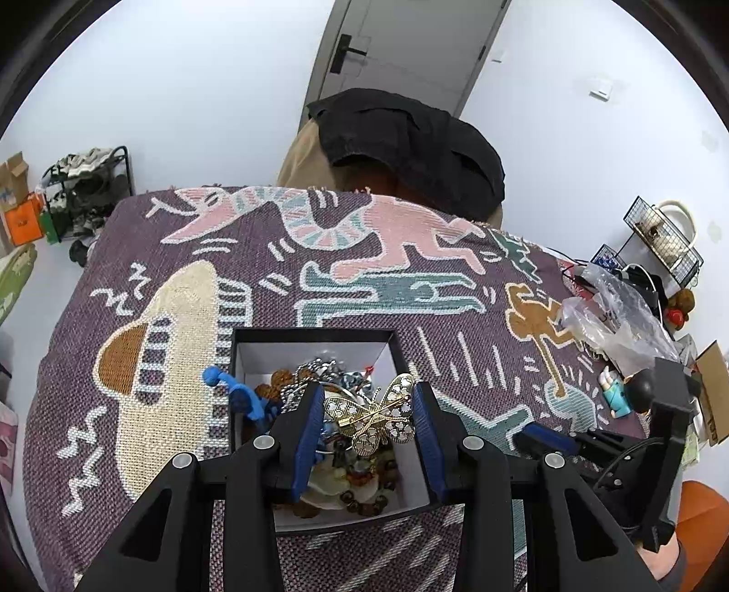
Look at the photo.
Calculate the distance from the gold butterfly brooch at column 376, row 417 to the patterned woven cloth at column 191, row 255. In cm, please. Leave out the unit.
24.8

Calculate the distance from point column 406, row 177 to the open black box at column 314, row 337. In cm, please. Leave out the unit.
50.0

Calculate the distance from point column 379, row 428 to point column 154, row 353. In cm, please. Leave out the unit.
18.2

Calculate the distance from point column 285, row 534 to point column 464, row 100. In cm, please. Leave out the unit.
187.3

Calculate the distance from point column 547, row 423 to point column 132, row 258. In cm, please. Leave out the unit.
47.8

